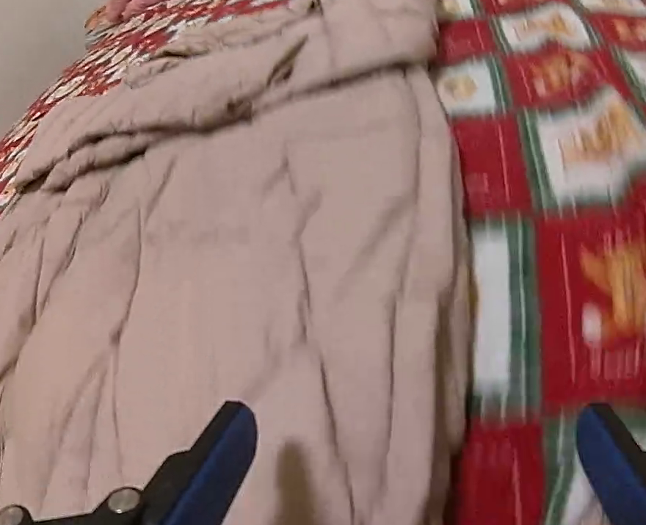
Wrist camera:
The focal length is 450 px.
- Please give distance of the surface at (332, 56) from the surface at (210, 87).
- ~111 mm
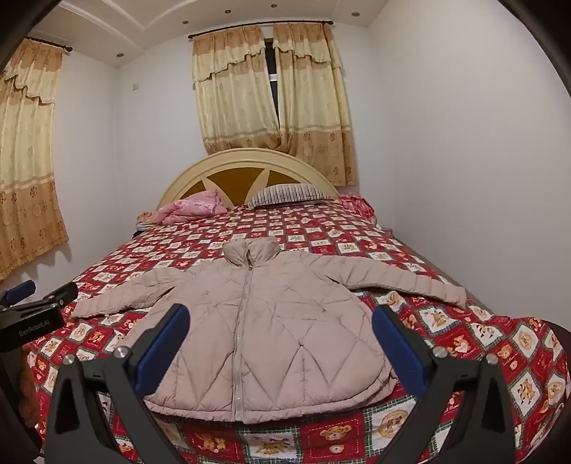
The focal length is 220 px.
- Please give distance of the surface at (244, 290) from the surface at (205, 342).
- ~207 mm
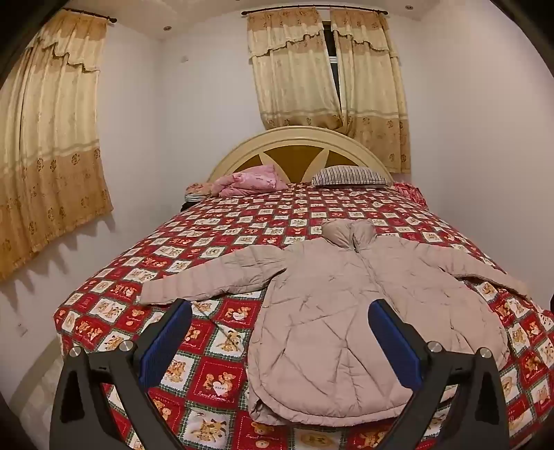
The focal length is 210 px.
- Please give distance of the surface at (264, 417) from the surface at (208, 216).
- ~1118 mm
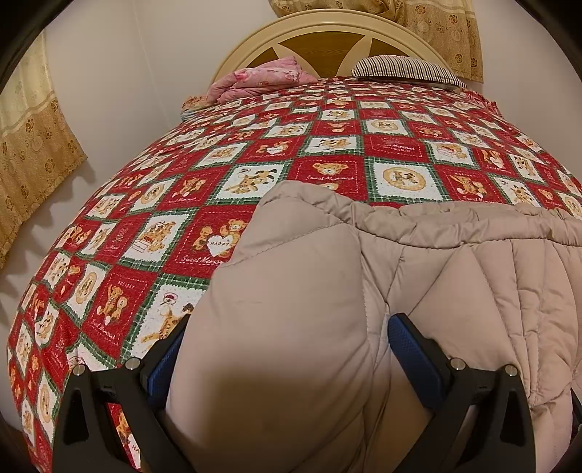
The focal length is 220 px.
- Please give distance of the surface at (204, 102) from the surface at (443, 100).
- ~1417 mm
